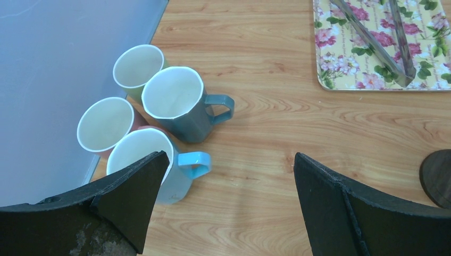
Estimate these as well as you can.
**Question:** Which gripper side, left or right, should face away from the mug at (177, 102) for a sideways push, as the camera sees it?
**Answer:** Right.

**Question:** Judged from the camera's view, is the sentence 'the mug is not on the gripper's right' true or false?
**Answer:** True.

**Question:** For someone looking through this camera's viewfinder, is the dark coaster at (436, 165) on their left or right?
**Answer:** Right.

